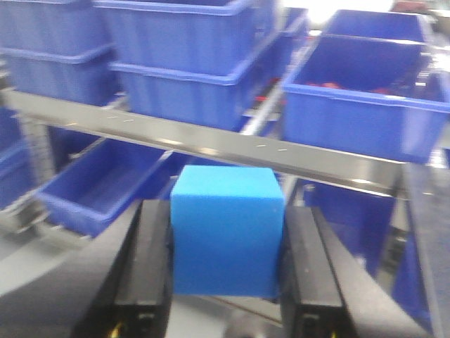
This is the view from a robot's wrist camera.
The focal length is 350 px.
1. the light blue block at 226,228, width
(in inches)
1.3 inches
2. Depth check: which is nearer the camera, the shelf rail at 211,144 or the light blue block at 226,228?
the light blue block
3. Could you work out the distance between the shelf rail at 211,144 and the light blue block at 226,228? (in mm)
868 millimetres
